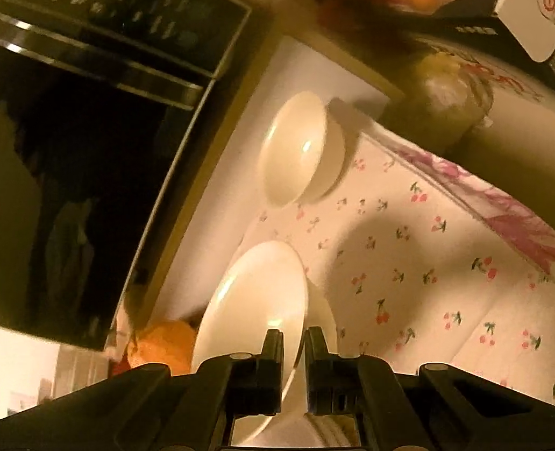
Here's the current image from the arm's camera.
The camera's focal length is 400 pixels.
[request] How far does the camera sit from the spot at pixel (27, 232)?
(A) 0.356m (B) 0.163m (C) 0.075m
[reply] A
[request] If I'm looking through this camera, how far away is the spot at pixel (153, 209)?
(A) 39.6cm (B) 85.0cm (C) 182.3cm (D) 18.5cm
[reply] A
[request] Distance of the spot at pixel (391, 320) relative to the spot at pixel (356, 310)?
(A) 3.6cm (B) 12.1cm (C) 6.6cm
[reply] A
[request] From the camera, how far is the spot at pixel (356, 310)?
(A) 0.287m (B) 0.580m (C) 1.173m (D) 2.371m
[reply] A
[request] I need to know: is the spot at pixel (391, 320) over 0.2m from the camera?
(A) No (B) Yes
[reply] B
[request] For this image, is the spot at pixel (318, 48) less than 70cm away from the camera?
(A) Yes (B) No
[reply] A
